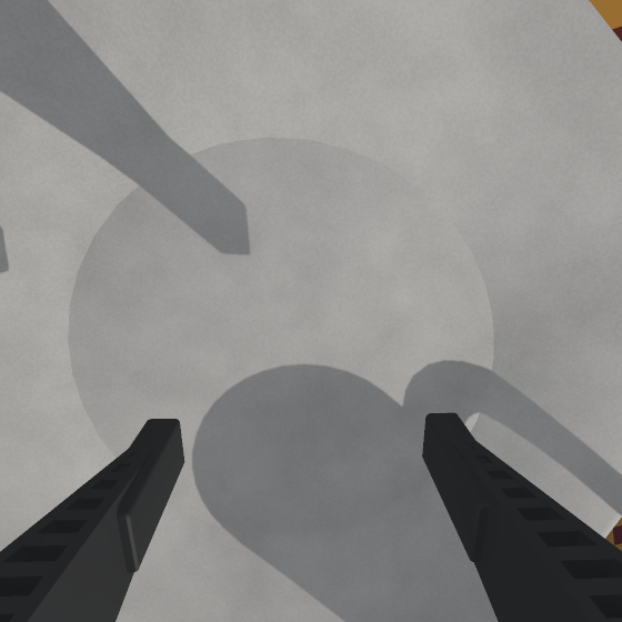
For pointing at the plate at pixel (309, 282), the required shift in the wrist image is up.
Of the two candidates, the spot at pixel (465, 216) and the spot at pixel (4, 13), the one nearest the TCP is the spot at pixel (465, 216).
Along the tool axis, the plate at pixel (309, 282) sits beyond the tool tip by 3.6 centimeters.
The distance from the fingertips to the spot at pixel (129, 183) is 9.6 centimeters.
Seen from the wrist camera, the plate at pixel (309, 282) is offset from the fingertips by 0.2 centimeters right.
